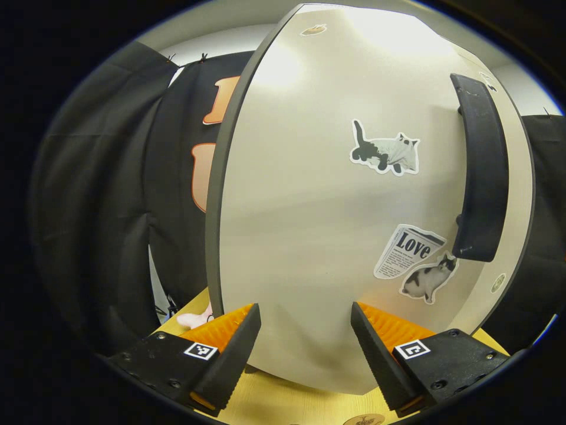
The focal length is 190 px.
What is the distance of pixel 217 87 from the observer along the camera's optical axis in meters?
0.649

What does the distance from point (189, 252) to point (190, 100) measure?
0.813 metres

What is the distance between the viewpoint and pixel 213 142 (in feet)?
2.169

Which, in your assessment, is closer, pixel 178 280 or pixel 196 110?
pixel 196 110

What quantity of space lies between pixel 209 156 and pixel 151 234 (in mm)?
487

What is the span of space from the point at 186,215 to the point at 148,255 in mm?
315

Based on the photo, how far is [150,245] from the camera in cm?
72.1

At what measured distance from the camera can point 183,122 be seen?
27.35 inches

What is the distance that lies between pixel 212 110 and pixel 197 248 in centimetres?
66.8

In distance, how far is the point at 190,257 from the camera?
2.512 feet

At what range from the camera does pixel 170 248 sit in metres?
0.757

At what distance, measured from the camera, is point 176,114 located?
68.4cm

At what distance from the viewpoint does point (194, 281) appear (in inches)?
30.90

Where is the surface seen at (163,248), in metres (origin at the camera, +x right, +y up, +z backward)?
(-0.574, -0.187, -0.747)

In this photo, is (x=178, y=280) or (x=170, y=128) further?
(x=178, y=280)

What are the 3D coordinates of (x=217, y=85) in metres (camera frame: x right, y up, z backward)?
(-0.333, 0.667, -0.650)
